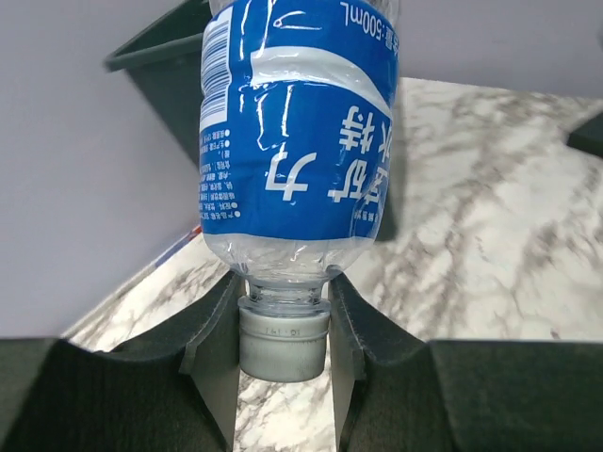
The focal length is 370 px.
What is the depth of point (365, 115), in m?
0.10
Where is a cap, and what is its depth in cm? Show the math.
Pixel: (284, 348)
Endpoints: (241, 344), (325, 348)
Size in the image = √((325 - 241)² + (348 - 344)²) = 84 px
Physical size ≈ 2.6 cm
Depth = focal length · physical size / size in the image = 370 · 2.6 / 84 = 11.5 cm
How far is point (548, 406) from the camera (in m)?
0.03
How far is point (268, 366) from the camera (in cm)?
10.8
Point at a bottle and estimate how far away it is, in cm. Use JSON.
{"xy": [300, 72], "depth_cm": 9.6}
